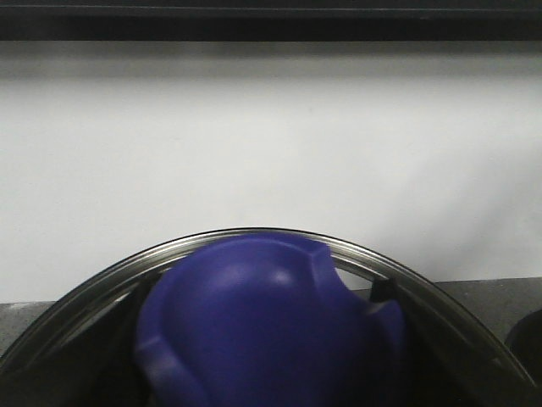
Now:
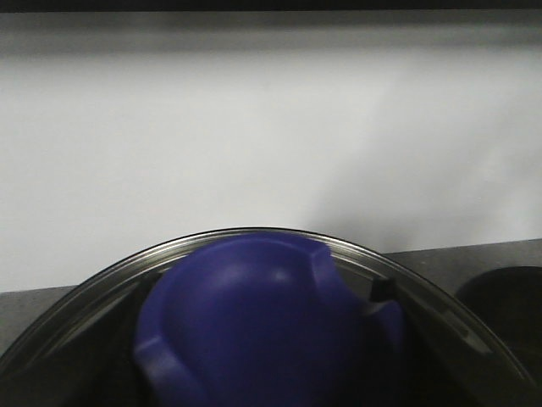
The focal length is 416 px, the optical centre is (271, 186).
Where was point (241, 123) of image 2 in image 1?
[285, 147]
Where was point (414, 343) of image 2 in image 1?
on the gripper
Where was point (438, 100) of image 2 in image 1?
[487, 128]
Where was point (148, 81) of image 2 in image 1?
[198, 106]
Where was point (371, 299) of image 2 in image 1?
on the gripper
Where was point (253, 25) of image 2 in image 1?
[302, 53]
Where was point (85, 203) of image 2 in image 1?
[132, 221]
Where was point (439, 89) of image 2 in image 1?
[489, 117]
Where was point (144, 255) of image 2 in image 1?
moved
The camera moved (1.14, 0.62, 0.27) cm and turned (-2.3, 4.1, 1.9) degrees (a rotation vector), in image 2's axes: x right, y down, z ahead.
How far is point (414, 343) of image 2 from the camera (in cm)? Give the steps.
Same point in image 1: it moves with the camera, so can't triangulate
Estimated depth: about 8.4 cm
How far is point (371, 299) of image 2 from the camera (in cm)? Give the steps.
Same point in image 1: it moves with the camera, so can't triangulate
Estimated depth: about 10.8 cm
